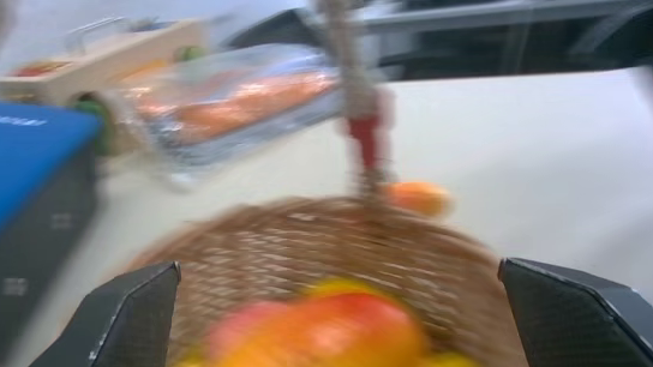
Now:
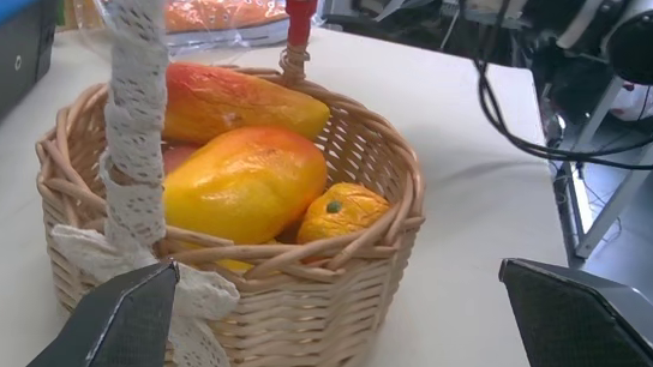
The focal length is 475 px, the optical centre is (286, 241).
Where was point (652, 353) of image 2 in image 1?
on the gripper
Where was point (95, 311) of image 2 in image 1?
on the gripper
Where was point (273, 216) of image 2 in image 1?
out of view
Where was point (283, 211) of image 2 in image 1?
out of view
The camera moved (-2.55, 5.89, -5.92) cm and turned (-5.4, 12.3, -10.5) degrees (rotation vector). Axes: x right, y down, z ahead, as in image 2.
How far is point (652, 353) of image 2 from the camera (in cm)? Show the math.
Match in image 1: it moves with the camera, so can't triangulate
Depth ≈ 6.1 cm
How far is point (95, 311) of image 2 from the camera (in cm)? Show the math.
Match in image 1: it moves with the camera, so can't triangulate
Depth ≈ 7.3 cm
